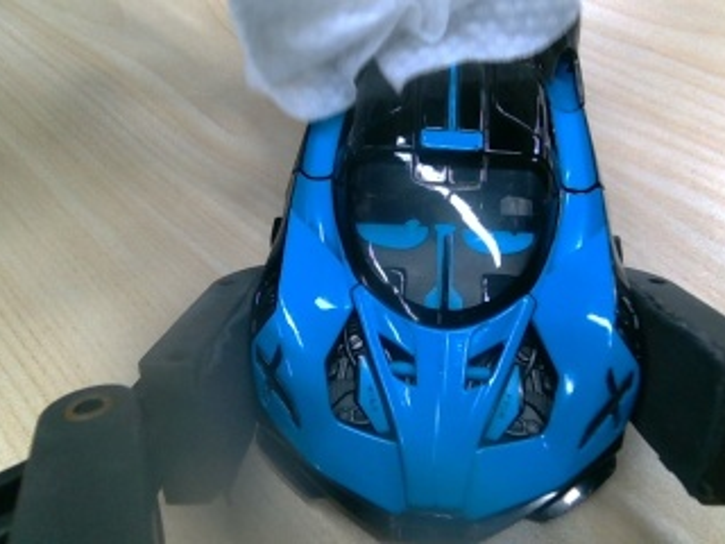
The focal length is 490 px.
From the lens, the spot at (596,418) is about 6.7 cm away.
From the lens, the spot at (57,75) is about 16.1 cm away.
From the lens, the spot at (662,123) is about 13.5 cm away.
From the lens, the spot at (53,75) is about 16.1 cm away.
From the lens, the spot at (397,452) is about 6.9 cm away.
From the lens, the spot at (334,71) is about 9.0 cm away.
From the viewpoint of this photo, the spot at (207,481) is 6.9 cm away.
